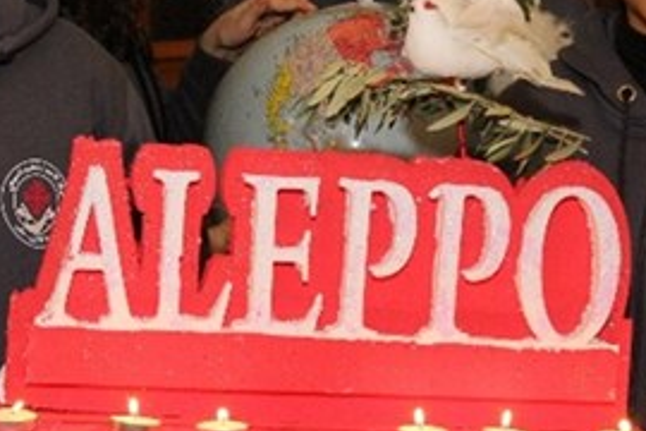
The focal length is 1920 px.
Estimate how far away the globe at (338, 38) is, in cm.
248.0
